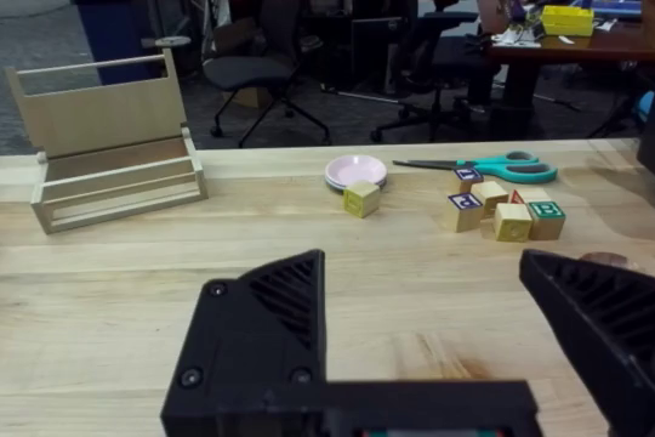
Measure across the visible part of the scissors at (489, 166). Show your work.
Actual size ≈ 17.9 cm
Edge pixels: (414, 166), (553, 166)
Size in pixels = 553 - 414 = 139 px
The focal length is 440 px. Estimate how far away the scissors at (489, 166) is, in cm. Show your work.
Depth = focal length * actual size / size in pixels = 440 * 17.9 / 139 = 56.7 cm
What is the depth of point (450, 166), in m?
0.60
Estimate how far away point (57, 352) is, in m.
0.37
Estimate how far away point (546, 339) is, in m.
0.37
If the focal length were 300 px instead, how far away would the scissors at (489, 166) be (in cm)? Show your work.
Depth = focal length * actual size / size in pixels = 300 * 17.9 / 139 = 38.6 cm
